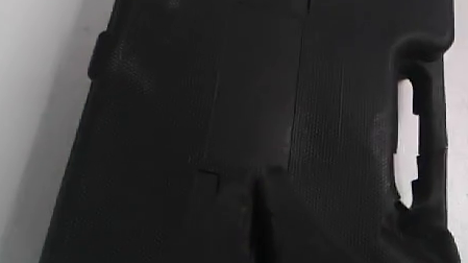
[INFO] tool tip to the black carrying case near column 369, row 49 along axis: 20 cm
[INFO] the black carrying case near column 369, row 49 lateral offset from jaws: 7 cm right
